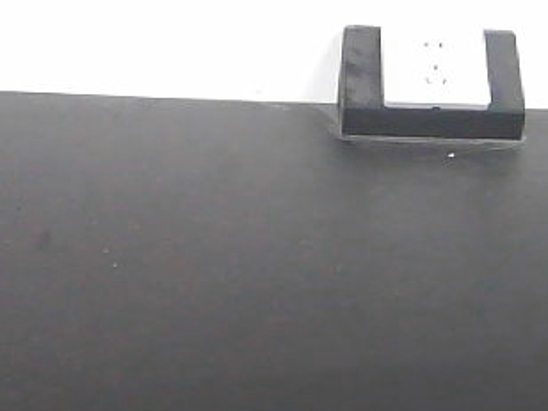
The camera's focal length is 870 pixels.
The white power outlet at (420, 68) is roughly 8.5cm across.
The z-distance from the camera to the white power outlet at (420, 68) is 72.4cm.
